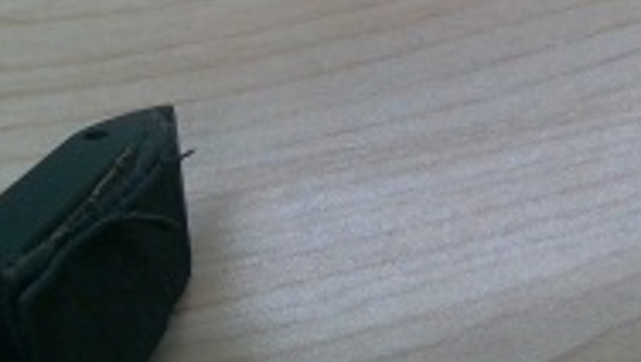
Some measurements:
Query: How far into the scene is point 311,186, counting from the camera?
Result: 10.7 cm
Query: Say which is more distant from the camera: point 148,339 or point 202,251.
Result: point 202,251
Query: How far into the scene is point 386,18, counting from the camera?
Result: 11.6 cm
